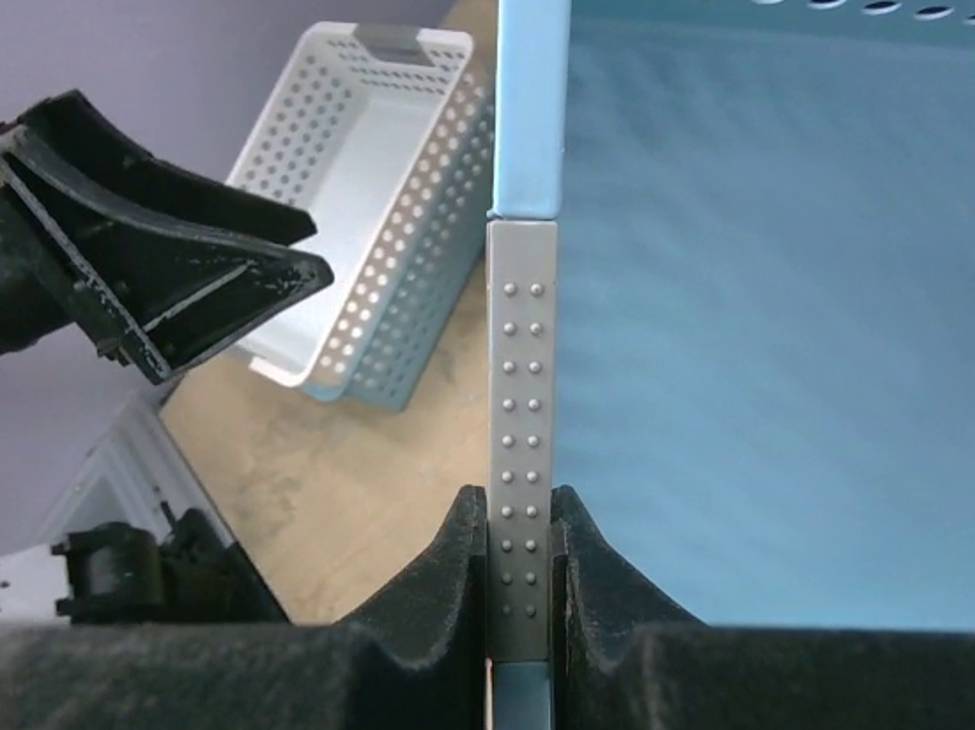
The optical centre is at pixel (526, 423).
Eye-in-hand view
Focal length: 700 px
Q1. Please state where the grey dotted strip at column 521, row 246 is relative to the camera as three numbers (x, y, z) in millimeters, using axes x right, y down, z forward.
A1. [-1, -28, 111]

